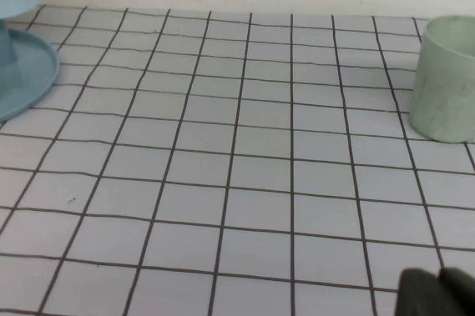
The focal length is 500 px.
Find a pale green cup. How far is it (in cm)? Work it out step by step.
Pixel: (456, 77)
Opposite edges: (448, 142), (469, 16)
Size in pixels = √((469 - 448)² + (142 - 16)²) = 128 px
Physical size ≈ 10.0 cm
Distance = focal length · physical size / size in pixels = 500 · 10.0 / 128 = 39.1 cm
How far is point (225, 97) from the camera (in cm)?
43.7
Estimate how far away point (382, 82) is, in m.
0.47
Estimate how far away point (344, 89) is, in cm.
45.6
